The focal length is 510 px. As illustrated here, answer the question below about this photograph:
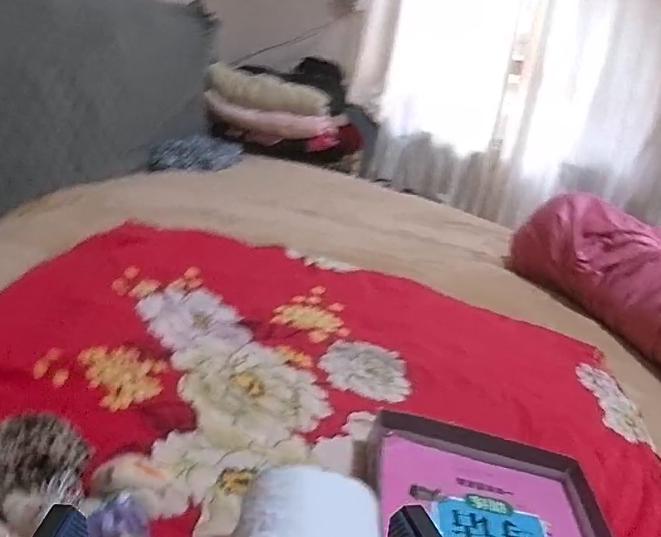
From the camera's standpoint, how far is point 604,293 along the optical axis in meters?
1.070

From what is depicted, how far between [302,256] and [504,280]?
54.6 cm

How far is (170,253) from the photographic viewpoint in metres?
0.744

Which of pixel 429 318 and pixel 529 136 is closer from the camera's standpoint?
pixel 429 318

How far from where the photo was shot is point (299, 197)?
1401mm

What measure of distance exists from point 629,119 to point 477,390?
2944mm

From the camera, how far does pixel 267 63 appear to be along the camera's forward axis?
2.781m

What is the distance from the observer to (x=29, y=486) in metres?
0.268

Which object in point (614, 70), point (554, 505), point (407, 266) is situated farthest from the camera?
point (614, 70)

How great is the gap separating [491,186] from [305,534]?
2.912 metres

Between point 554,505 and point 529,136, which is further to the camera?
point 529,136

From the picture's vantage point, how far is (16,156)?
2.794ft

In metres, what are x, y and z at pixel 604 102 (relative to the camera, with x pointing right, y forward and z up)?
(1.689, 2.710, 1.082)

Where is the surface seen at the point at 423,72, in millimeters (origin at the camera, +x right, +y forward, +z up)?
(550, 2748, 1124)

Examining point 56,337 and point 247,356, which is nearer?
point 56,337

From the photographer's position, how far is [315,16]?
278.1cm

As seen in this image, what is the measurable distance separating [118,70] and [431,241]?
93.0 centimetres

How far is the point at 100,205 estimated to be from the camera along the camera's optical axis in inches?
37.33

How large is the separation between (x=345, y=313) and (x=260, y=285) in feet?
0.414

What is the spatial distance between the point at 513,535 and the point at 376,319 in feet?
1.251

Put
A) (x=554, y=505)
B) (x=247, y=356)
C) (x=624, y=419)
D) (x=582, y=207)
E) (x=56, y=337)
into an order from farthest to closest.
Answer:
(x=582, y=207)
(x=624, y=419)
(x=247, y=356)
(x=56, y=337)
(x=554, y=505)

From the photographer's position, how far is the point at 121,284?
2.071 feet

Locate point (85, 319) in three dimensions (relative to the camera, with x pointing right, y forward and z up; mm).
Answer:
(-269, 518, -49)
